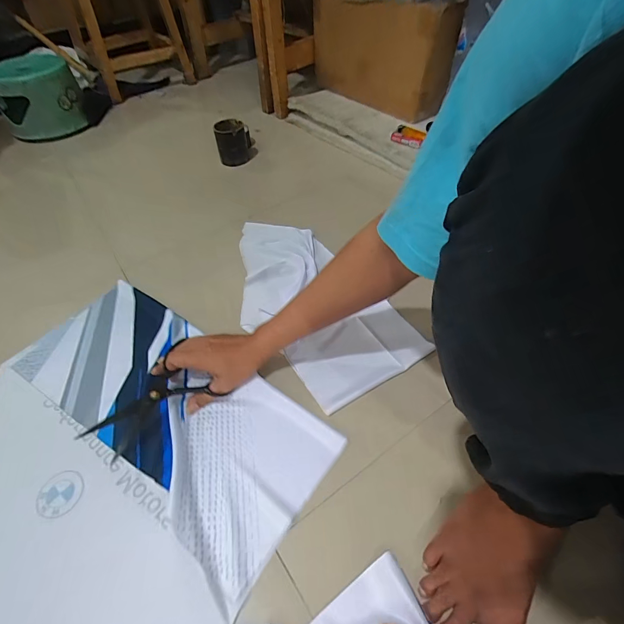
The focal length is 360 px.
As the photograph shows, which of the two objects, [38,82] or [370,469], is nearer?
[370,469]

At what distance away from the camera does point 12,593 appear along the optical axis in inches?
16.25

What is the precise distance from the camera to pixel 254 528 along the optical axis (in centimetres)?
45.2

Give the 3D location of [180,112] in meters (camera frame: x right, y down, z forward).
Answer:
(-0.429, -0.652, 1.189)

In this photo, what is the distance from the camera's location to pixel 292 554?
1.430 ft

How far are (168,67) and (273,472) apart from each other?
1.461 meters

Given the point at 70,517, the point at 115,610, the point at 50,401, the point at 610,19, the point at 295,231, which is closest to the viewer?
the point at 610,19

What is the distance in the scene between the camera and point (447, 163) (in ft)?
0.904

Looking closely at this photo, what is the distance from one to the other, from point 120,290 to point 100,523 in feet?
1.301

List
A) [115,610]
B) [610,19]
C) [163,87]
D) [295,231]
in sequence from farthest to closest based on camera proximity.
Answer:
[163,87]
[295,231]
[115,610]
[610,19]

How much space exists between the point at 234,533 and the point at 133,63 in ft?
5.133

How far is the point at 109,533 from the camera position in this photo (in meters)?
0.450

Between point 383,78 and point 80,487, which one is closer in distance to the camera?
point 80,487

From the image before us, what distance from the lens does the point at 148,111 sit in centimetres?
120.7

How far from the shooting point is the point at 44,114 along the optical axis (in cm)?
103.2

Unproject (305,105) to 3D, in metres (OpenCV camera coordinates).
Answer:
(-0.021, -0.627, 1.104)

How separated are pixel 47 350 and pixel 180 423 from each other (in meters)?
0.288

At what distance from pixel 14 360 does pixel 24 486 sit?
8.77 inches

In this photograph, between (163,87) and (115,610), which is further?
(163,87)

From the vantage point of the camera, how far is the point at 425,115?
1.043 m

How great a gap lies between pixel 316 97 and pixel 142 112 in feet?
1.910

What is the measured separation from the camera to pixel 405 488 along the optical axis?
0.475 m

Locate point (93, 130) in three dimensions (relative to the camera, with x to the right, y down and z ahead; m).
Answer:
(-0.695, -0.577, 1.156)
